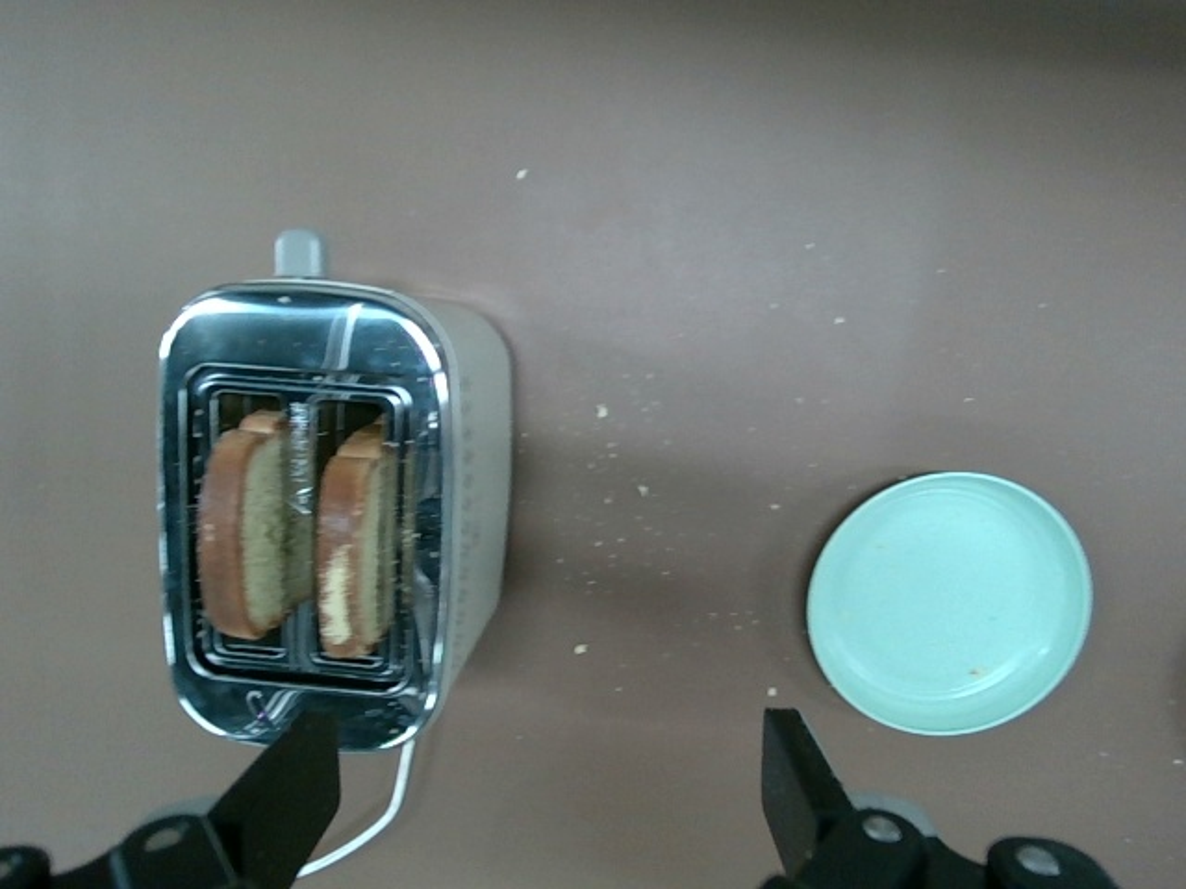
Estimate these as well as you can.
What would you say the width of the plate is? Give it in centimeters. 20 centimeters.
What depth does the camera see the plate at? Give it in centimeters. 53 centimeters.
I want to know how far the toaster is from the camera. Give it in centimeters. 35 centimeters.
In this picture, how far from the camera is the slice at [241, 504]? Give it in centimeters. 32 centimeters.
